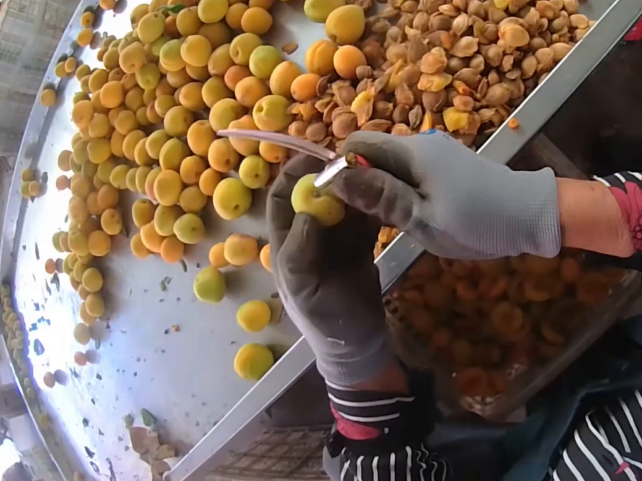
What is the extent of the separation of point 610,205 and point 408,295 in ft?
1.371

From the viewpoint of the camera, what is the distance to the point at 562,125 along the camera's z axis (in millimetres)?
630

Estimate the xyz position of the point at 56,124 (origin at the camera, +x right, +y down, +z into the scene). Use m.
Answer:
(-0.809, -0.313, 0.892)

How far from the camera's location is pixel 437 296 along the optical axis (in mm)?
548

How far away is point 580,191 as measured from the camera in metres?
0.189

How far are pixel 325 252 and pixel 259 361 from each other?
0.247 metres

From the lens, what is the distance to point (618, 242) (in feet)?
0.593

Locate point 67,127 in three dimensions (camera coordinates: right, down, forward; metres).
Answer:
(-0.712, -0.281, 0.835)

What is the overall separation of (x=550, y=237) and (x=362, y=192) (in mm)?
113

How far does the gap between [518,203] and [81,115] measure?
0.717 m

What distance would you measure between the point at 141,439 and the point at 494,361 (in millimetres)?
704

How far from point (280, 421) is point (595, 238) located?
102.8 cm

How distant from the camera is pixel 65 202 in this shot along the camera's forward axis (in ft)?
2.795

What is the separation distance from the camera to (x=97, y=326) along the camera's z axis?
74.6 centimetres

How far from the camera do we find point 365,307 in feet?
0.889

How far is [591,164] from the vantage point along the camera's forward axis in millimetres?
620

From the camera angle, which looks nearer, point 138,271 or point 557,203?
point 557,203

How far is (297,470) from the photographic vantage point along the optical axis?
0.715 metres

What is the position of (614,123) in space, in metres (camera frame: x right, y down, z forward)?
(0.576, -0.234, 0.566)
